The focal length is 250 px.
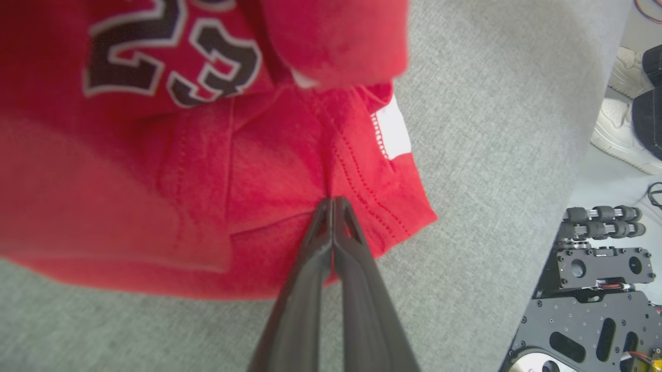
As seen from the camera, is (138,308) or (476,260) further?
(476,260)

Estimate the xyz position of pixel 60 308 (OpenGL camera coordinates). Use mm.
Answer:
(-92, -45, -81)

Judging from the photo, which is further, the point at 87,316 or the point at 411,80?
the point at 411,80

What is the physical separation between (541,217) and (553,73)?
9.2 centimetres

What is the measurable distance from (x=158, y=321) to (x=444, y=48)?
0.18 metres

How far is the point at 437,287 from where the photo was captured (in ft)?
0.35

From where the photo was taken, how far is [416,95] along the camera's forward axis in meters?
0.12

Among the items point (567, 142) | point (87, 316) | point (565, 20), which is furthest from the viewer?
point (565, 20)

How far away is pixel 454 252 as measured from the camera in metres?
0.11

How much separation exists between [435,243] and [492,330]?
0.05m

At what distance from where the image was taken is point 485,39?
0.14 m

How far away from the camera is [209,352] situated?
0.287 ft

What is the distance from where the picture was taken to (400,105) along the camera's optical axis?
11.9cm

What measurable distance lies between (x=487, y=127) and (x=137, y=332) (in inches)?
6.85

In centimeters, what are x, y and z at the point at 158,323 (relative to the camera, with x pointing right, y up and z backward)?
(-5.9, -5.1, -8.5)

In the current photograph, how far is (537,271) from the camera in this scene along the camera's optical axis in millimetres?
122

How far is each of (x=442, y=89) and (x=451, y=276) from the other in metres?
0.09

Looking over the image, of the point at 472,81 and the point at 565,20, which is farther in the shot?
the point at 565,20

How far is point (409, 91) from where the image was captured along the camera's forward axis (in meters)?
0.12

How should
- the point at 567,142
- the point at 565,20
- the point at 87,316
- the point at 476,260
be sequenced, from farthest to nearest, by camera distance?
1. the point at 565,20
2. the point at 567,142
3. the point at 476,260
4. the point at 87,316

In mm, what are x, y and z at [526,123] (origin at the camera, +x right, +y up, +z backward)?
(109, 30, -133)

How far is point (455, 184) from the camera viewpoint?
0.12 m

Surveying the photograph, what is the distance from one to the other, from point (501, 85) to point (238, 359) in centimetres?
18.0
